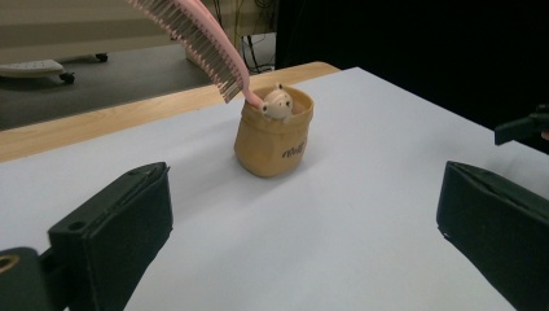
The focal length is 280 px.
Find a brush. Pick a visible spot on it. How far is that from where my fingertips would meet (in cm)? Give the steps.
Where the fingertips would meet: at (298, 174), depth: about 11.4 cm
Brush: at (181, 16), depth: about 19.6 cm
Ahead = object depth - fingertip depth = 19.6 - 11.4 = 8.2 cm
Right of the fingertips: about -7.5 cm
Down from the fingertips: about -10.5 cm
Distance = sqrt(ahead^2 + right^2 + down^2) = sqrt(8.2^2 + (-7.5)^2 + (-10.5)^2) = 15.3 cm
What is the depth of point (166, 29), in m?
0.20
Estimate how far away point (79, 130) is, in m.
0.37
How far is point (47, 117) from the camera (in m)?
1.34
